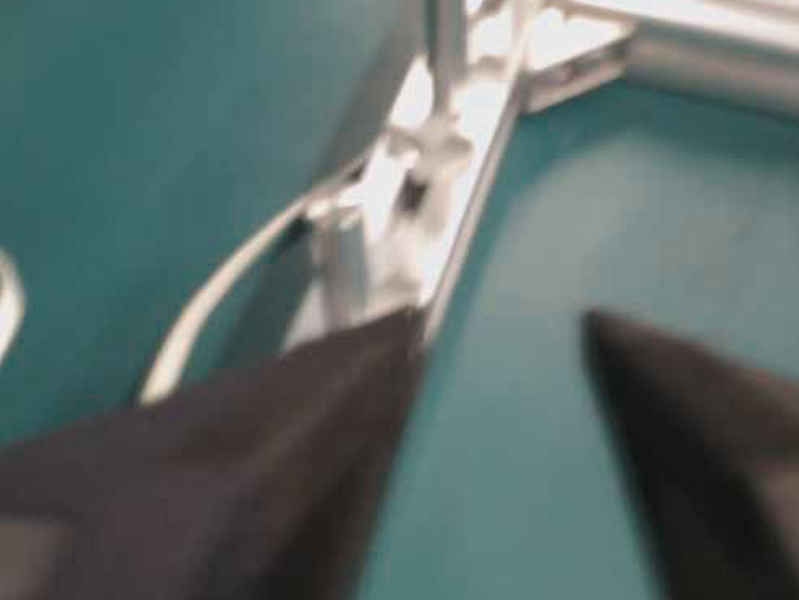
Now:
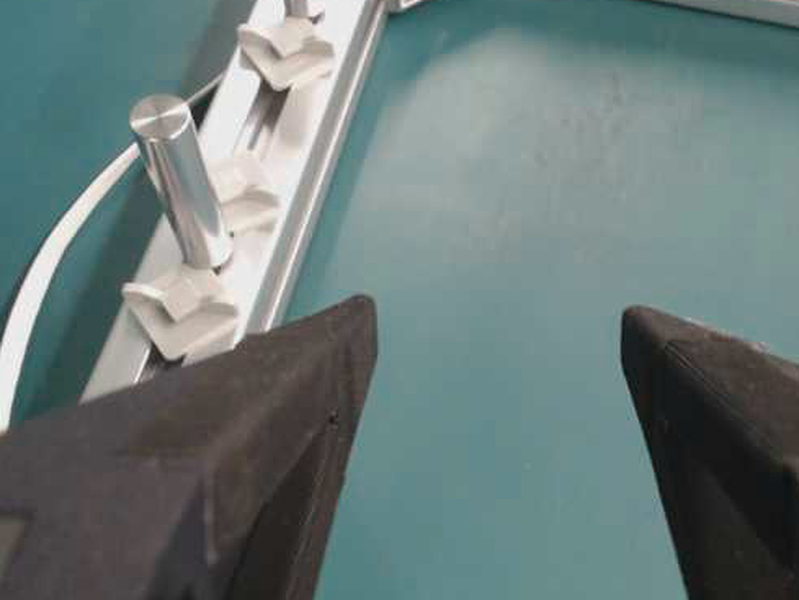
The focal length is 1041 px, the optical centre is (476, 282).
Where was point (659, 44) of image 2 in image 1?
[781, 156]
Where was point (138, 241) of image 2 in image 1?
[278, 319]
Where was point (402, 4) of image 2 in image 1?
[533, 107]
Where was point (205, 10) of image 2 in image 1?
[343, 104]
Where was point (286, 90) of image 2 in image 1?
[426, 183]
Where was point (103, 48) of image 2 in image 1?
[247, 134]
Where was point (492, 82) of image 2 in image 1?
[618, 185]
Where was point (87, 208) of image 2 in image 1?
[226, 285]
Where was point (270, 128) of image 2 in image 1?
[408, 219]
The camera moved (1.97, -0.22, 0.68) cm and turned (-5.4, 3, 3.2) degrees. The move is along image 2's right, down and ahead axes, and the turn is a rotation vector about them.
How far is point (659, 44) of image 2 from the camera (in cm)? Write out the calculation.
In image 1: (781, 156)
Lens distortion: small
Without the rotation = (781, 156) rotated by (5.4, -3, -3.2) degrees = (717, 42)
Parallax in x = 717 − 659 = 58 px
Pixels from centre = 717 − 476 = 241 px
Depth = (focal length × move right − pixels from centre × move ahead) ÷ parallax = (1041 × 1.97 − 241 × 0.68) ÷ 58 = (2050.77 − 163.88) ÷ 58 = 1886.89 ÷ 58 = 32.5 cm
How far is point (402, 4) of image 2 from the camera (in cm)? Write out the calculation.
In image 1: (533, 107)
Lens distortion: small
Without the rotation = (533, 107) rotated by (5.4, -3, -3.2) degrees = (466, 3)
Parallax in x = 466 − 402 = 64 px
Pixels from centre = 466 − 476 = -10 px
Depth = (focal length × move right − pixels from centre × move ahead) ÷ parallax = (1041 × 1.97 − (-10) × 0.68) ÷ 64 = (2050.77 − (-6.8)) ÷ 64 = 2057.57 ÷ 64 = 32.1 cm
